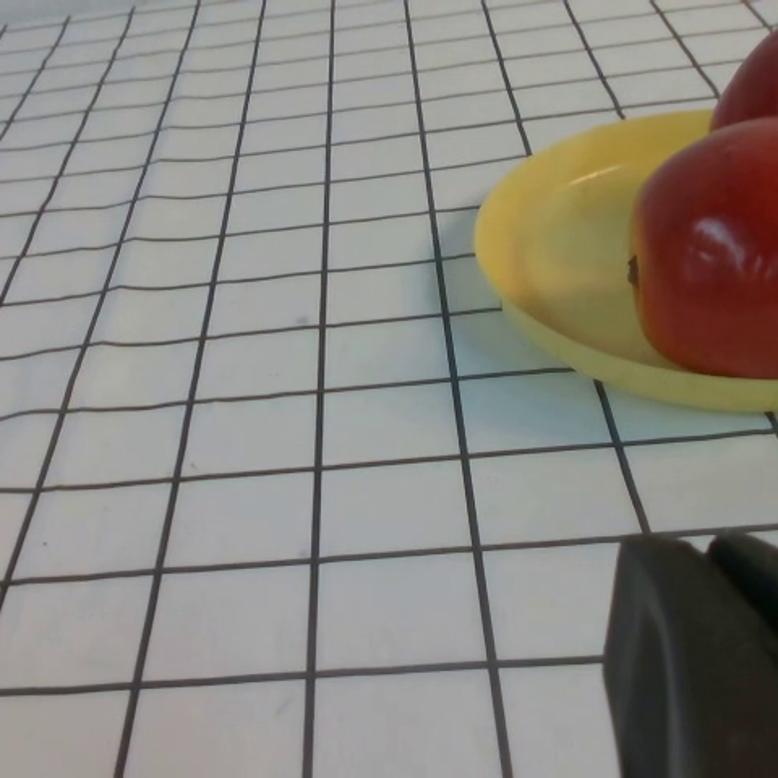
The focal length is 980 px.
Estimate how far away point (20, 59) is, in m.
0.68
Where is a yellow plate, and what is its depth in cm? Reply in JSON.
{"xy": [553, 222], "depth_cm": 40.8}
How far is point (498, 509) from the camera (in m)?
0.29
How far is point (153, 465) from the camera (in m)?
0.34
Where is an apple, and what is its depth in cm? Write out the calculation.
Position in the image: (736, 218)
Edge pixels: (734, 125), (734, 375)
Size in pixels = 375 - 125 = 250 px
True size ≈ 7.2 cm
Distance from the camera = focal length * true size / size in pixels = 980 * 7.2 / 250 = 28.2 cm
